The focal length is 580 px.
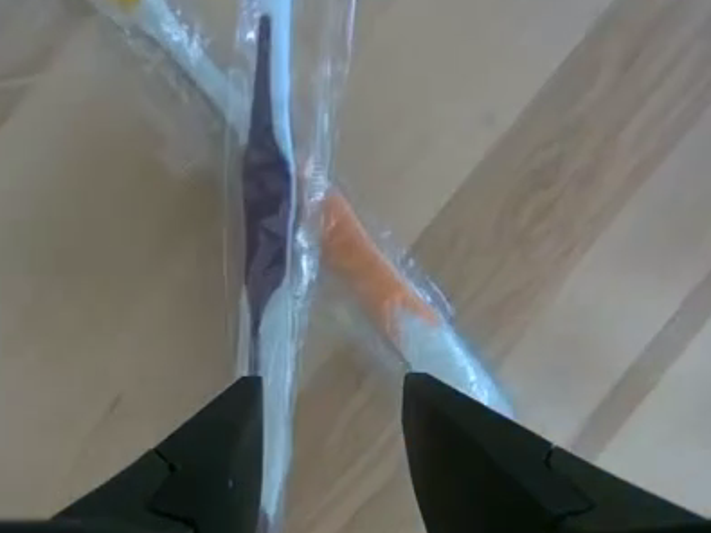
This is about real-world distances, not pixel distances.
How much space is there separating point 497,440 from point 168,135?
0.084m

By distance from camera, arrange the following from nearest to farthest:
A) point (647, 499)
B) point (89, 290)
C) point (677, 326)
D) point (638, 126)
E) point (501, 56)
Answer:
point (647, 499) < point (89, 290) < point (501, 56) < point (638, 126) < point (677, 326)

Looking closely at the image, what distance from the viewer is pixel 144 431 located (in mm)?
130

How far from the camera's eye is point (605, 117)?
16.4cm

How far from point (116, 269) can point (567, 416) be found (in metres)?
0.143

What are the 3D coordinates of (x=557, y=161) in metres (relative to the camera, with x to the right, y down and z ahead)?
(0.052, -0.027, 0.161)

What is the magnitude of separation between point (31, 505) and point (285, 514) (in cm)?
6.3

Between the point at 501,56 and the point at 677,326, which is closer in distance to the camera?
the point at 501,56

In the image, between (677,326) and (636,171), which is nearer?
(636,171)

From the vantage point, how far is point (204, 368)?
13.2 centimetres

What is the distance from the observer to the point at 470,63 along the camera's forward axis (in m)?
0.143

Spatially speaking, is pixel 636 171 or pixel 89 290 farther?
pixel 636 171

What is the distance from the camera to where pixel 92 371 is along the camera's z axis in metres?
0.121

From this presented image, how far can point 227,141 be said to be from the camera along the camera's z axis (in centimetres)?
12.1

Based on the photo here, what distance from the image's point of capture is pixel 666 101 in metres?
0.171

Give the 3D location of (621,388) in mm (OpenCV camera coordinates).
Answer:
(84, 39, 195)

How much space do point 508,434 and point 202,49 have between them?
9.0cm

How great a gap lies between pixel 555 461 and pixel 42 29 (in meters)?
0.110

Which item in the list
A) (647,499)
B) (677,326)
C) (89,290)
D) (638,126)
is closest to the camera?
(647,499)

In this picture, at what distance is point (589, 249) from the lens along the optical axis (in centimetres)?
17.4

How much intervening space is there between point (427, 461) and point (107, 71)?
9.2 centimetres

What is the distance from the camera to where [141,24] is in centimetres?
10.9

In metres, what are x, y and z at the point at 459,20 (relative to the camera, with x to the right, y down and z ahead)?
(0.023, -0.056, 0.139)
